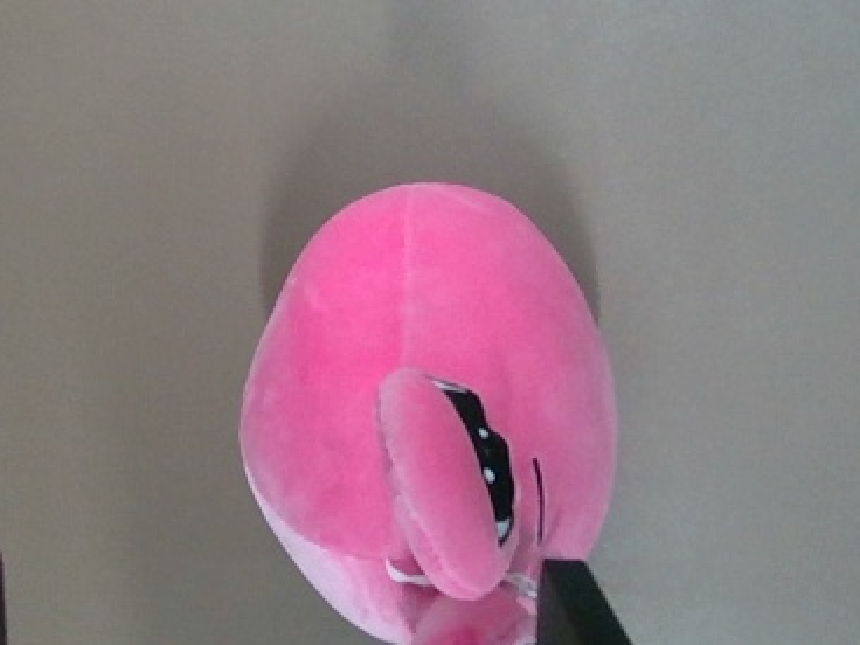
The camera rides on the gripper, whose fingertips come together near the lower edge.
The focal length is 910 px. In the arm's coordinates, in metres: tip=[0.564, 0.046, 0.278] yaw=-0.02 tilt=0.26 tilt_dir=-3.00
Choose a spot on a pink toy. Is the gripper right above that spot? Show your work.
Pink toy: pixel (428, 424)
Where the gripper would land: (371, 457)
Gap right in the picture ≈ 0.015 m
Gap up in the picture ≈ 0.009 m
Picture right, in the arm's axes = (cos(yaw), sin(yaw)) = (cos(-0.02), sin(-0.02)) = (1.000, -0.020)
Picture up, in the arm's axes = (-sin(yaw), cos(yaw)) = (0.020, 1.000)
Move = gap right · picture right + gap up · picture up = 0.015 · (1.000, -0.020) + 0.009 · (0.020, 1.000) = (0.015, 0.009) m
Target = tip + move = (0.564, 0.046) + (0.015, 0.009) = (0.579, 0.055) m
Distance to move = √(0.015² + 0.009²) = 0.017 m
Lined up (within 0.02 m)? 0.017 < 0.02, so yes
